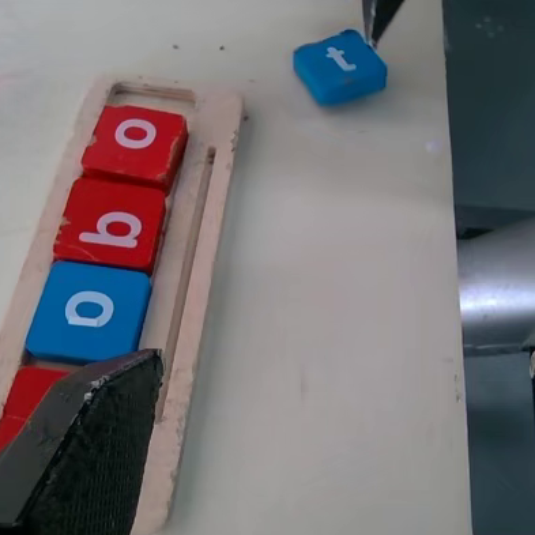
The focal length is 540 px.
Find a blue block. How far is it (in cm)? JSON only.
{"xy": [90, 312], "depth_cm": 16.2}
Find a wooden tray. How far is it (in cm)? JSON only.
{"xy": [214, 112], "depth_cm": 20.8}
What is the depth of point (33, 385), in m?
0.151
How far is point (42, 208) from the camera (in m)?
0.183
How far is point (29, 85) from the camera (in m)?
0.208
